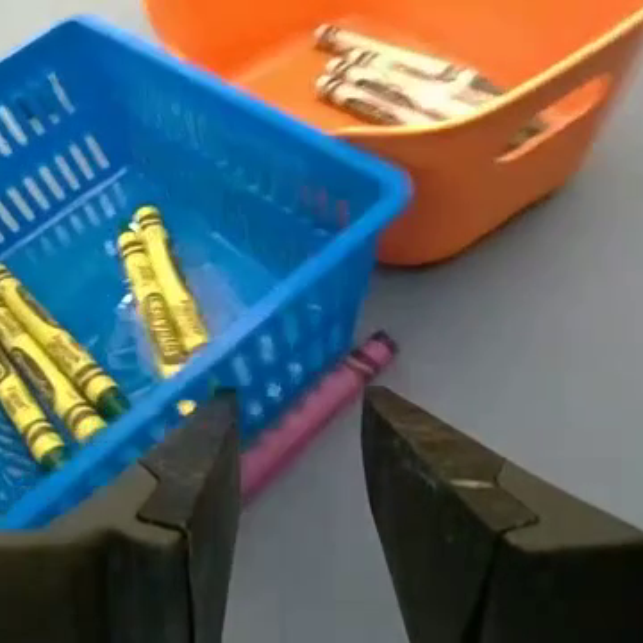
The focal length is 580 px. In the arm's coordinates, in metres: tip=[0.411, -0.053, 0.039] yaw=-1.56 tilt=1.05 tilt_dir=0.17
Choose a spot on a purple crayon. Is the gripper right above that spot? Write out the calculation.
Purple crayon: at (334, 392)
Going straight down, the gripper lands at: (337, 502)
Error right in the image ≈ 0.003 m
Error up in the image ≈ 0.026 m
Image right, in the arm's axes = (cos(yaw), sin(yaw)) = (cos(-1.56), sin(-1.56)) = (0.011, -1.000)
Image up, in the arm's axes = (-sin(yaw), cos(yaw)) = (1.000, 0.011)
Move = error right · image right + error up · image up = 0.003 · (0.011, -1.000) + 0.026 · (1.000, 0.011) = (0.026, -0.003) m
New position = tip + move = (0.411, -0.053) + (0.026, -0.003) = (0.437, -0.056) m
Distance to move = √(0.026² + (-0.003)²) = 0.026 m
Lined up (within 0.02 m)? 0.026 ≥ 0.02, so no
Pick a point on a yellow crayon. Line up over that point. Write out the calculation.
Yellow crayon: at (25, 413)
Going straight down, the gripper lands at: (337, 502)
Error right in the image ≈ -0.085 m
Error up in the image ≈ 0.029 m
Image right, in the arm's axes = (cos(yaw), sin(yaw)) = (cos(-1.56), sin(-1.56)) = (0.011, -1.000)
Image up, in the arm's axes = (-sin(yaw), cos(yaw)) = (1.000, 0.011)
Move = error right · image right + error up · image up = -0.085 · (0.011, -1.000) + 0.029 · (1.000, 0.011) = (0.028, 0.085) m
New position = tip + move = (0.411, -0.053) + (0.028, 0.085) = (0.439, 0.032) m
Distance to move = √(0.028² + 0.085²) = 0.089 m
Lined up to begin with (within 0.02 m)? 0.089 ≥ 0.02, so no
